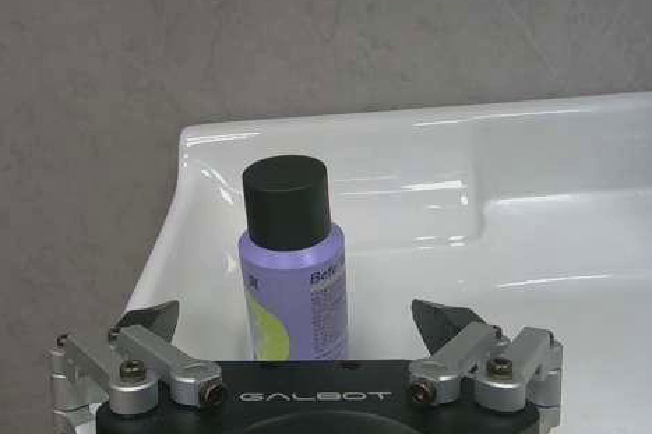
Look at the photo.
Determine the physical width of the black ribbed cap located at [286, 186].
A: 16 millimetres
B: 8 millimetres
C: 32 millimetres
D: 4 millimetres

C

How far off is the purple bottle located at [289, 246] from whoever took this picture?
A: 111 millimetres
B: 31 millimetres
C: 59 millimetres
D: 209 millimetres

D

